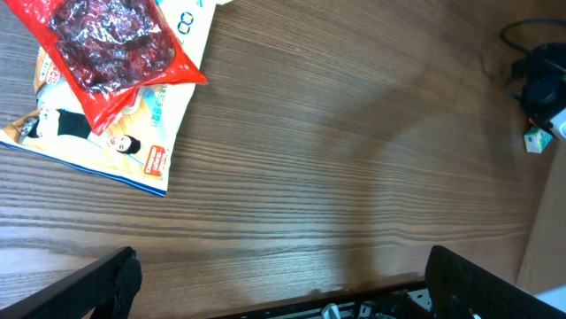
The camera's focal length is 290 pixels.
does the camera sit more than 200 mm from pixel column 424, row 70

yes

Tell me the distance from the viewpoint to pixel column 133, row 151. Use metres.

0.254 m

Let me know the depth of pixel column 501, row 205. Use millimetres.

660 mm

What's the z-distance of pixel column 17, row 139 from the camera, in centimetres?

22.5 cm

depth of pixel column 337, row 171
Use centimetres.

42.1 cm

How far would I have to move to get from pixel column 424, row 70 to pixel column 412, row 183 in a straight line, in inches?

7.5 in

